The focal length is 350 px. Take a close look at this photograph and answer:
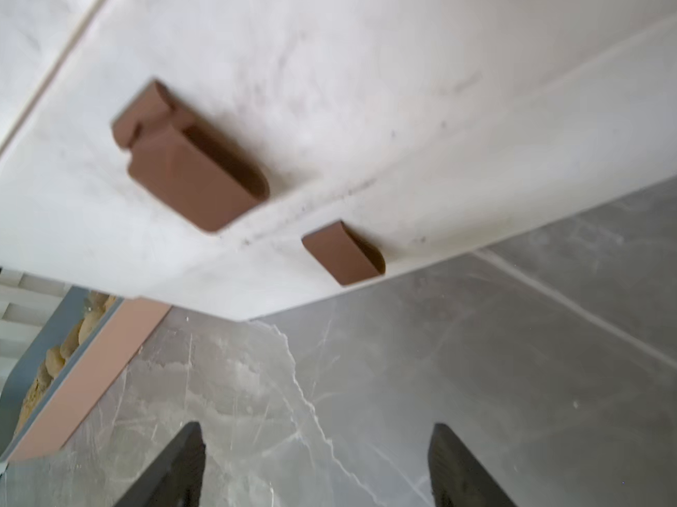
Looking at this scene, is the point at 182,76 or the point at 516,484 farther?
the point at 516,484

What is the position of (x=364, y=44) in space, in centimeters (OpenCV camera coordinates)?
(0.5, -4.0, 7.2)

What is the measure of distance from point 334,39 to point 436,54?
2.2 cm

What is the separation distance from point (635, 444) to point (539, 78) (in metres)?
0.11

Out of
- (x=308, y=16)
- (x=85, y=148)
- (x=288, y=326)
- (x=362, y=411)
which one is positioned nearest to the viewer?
(x=308, y=16)

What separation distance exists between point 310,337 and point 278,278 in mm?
43

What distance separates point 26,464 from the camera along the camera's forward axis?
32.9 centimetres

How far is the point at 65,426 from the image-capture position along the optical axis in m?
0.30

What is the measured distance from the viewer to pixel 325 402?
18.2 cm

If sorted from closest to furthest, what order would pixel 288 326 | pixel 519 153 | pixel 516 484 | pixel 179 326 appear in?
1. pixel 519 153
2. pixel 516 484
3. pixel 288 326
4. pixel 179 326

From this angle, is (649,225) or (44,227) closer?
(44,227)

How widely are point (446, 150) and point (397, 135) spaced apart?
1.7cm

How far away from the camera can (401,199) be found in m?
0.13

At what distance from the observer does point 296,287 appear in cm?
18.6

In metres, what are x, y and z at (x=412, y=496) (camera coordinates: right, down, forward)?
(0.029, 0.092, 0.149)

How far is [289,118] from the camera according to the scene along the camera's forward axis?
0.09 m

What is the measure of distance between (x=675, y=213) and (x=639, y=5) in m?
0.10

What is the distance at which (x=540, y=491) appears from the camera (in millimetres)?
130

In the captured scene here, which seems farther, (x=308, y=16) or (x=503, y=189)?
(x=503, y=189)

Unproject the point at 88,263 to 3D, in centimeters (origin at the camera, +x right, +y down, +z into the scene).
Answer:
(-10.8, 0.4, 14.1)

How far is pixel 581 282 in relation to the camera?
5.68 inches

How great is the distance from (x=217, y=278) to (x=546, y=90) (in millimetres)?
145

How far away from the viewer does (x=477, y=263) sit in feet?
0.55
